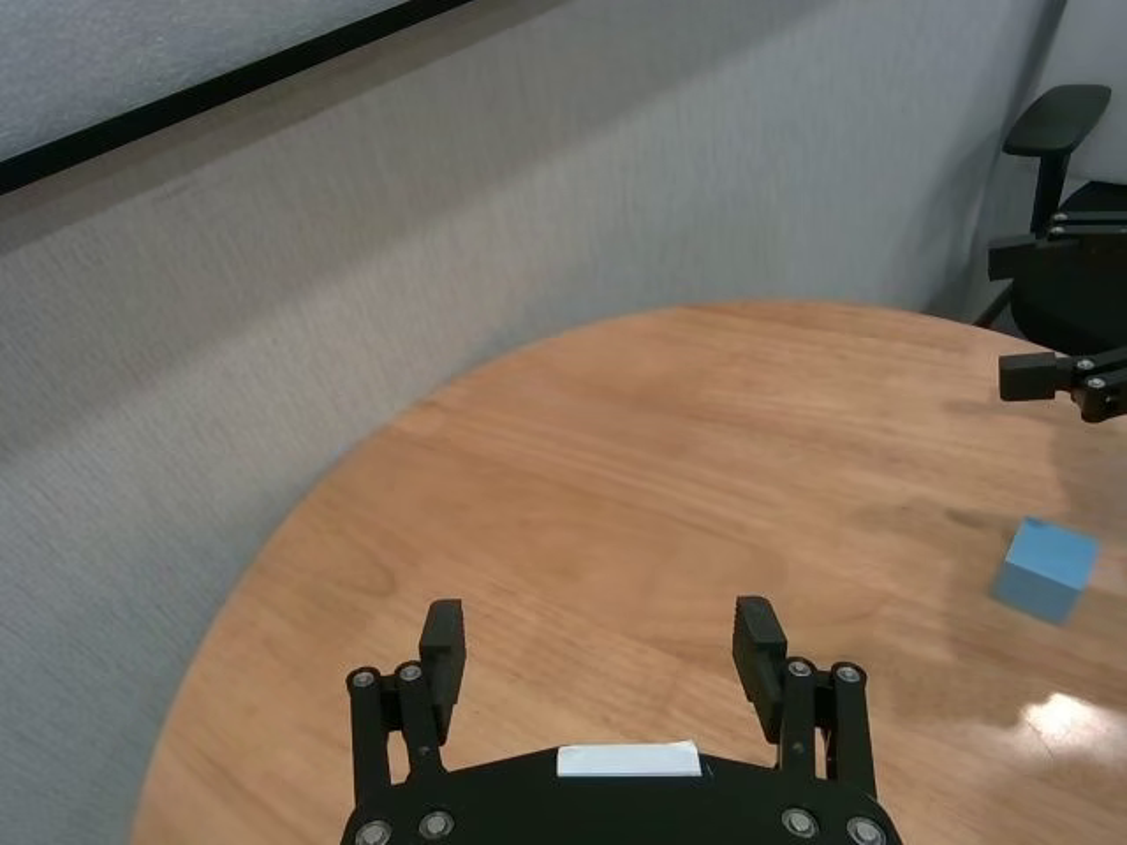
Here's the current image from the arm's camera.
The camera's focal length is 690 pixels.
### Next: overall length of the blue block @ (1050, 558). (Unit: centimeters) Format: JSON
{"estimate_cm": 4}

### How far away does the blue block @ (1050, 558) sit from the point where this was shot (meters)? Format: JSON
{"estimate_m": 0.30}

